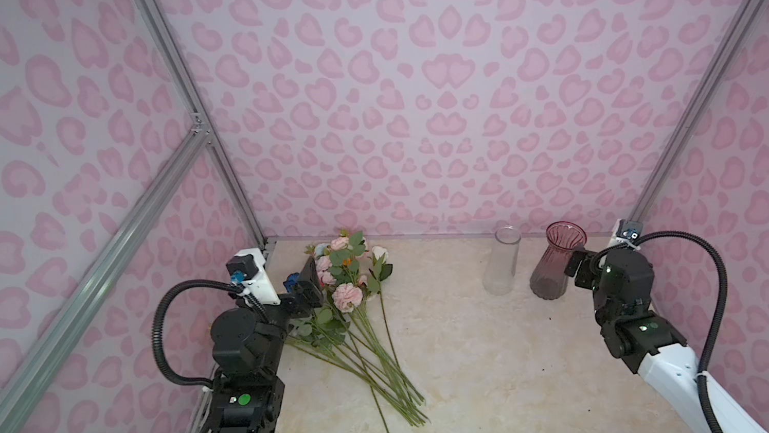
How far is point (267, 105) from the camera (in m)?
0.939
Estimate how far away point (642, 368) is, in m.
0.544
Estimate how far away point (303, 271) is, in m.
0.624
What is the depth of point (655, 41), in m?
0.842
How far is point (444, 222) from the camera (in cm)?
123.2
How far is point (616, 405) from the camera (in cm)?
87.9
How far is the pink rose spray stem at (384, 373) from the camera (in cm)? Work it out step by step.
Actual size: about 32.6 cm
Edge pixels: (343, 324), (426, 422)
Size in the image = sqrt((426 - 343)^2 + (422 - 324)^2) = 128 px
Focal length: about 380 px
Distance from the camera = focal length * actual size / size in the image = 380 * 32.6 / 128 = 96.8 cm
